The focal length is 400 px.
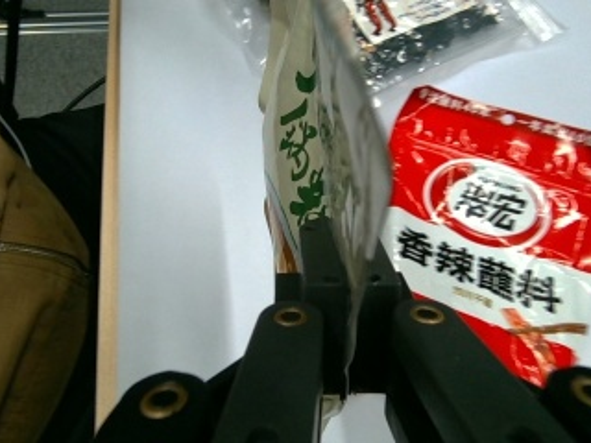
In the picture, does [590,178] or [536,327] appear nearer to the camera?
[536,327]

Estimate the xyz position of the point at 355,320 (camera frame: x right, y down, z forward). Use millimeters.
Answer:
(12, 19, 78)

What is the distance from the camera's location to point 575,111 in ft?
1.096

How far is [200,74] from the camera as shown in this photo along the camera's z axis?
322mm

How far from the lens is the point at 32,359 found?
262 millimetres

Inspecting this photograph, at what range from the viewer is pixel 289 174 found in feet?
0.436

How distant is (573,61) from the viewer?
358 mm

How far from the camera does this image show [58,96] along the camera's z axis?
3.638 feet

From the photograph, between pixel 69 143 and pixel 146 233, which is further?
pixel 69 143

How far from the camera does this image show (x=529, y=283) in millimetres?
261

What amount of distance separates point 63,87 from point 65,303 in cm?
105.7

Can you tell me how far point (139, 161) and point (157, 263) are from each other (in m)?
0.079

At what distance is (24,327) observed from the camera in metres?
0.251

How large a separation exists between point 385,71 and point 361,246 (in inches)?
10.79

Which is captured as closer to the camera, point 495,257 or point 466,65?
point 495,257

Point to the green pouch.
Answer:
(314, 139)

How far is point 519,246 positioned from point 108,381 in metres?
0.273

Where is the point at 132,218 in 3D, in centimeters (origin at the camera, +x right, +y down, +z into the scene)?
(-10.9, -0.2, 26.9)
